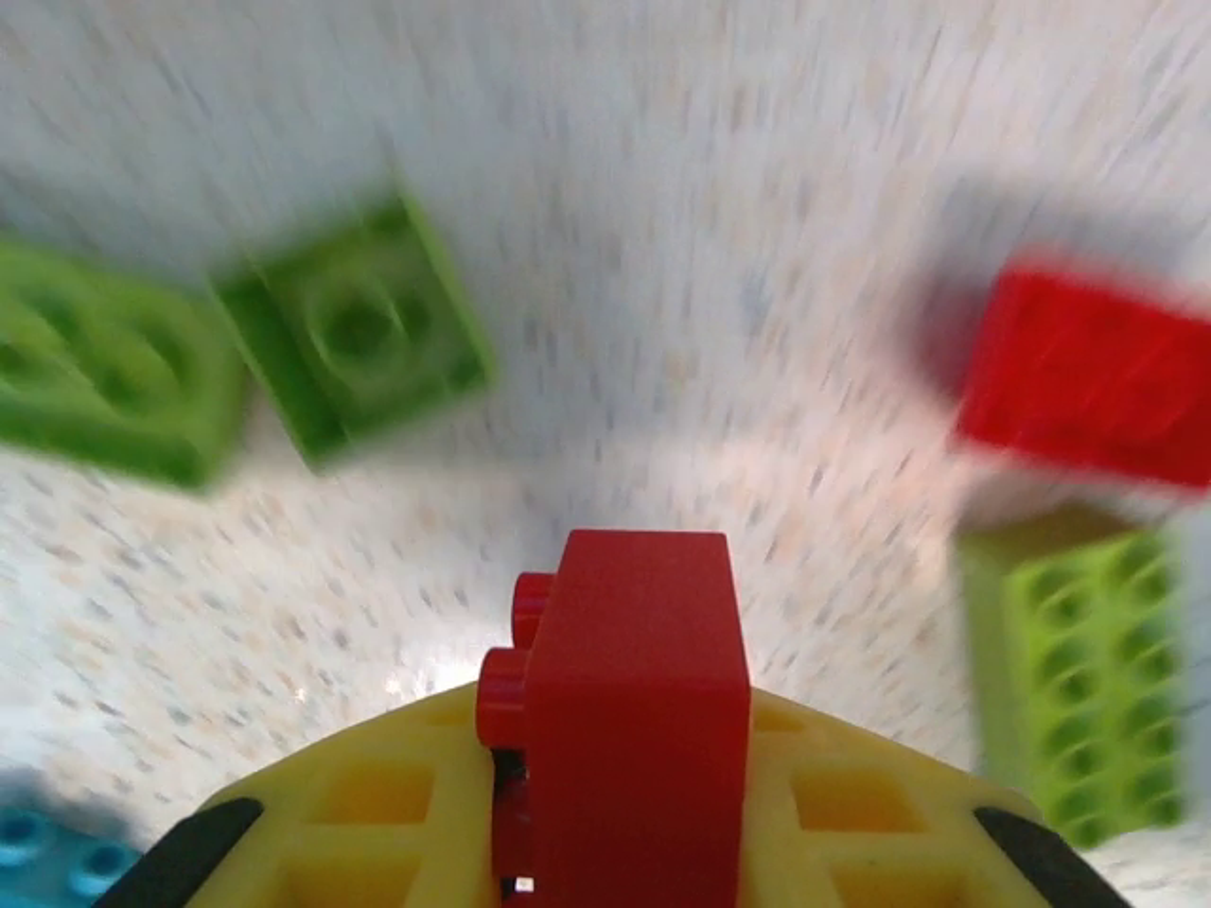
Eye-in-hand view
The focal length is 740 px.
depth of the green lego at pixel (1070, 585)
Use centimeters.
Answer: 13.0 cm
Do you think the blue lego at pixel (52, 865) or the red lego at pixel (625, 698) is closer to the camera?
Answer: the red lego
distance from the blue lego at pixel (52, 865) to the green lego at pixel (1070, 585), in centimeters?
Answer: 19.2 cm
